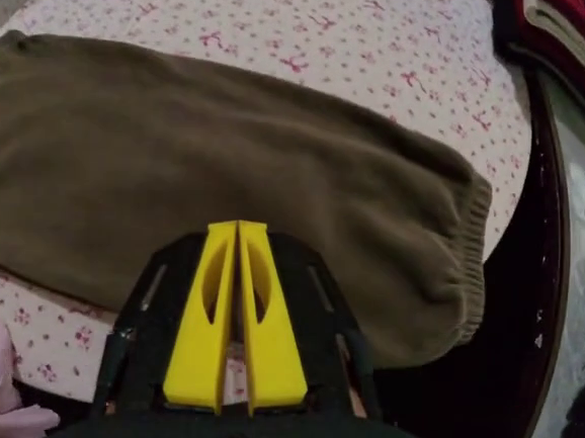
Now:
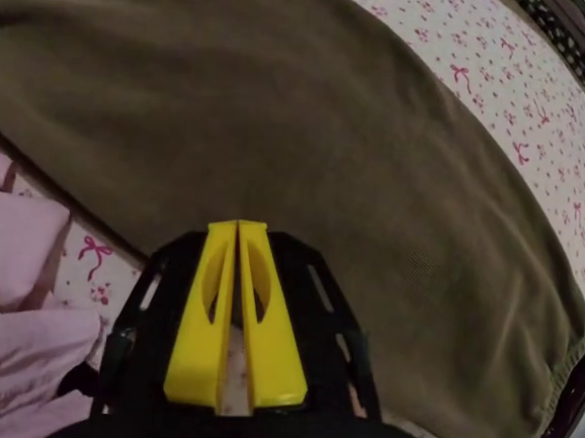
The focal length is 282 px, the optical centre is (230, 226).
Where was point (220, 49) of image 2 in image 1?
[23, 118]
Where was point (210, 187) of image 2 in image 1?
[25, 203]
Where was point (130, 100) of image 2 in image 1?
out of view
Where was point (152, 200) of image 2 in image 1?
out of view
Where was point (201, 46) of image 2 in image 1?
[14, 121]
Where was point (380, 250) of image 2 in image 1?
[136, 194]
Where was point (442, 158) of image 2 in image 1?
[179, 106]
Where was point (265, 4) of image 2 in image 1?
[48, 75]
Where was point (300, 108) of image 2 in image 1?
[67, 130]
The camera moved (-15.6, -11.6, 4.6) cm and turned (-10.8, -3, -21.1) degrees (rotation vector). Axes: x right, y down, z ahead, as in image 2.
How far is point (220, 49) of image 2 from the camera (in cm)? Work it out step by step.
Same point in image 1: (23, 118)
Lens distortion: too large to triangulate
Estimated depth ≈ 20.5 cm
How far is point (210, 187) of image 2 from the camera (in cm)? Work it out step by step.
Same point in image 1: (25, 203)
Lens distortion: too large to triangulate
Estimated depth ≈ 20.0 cm
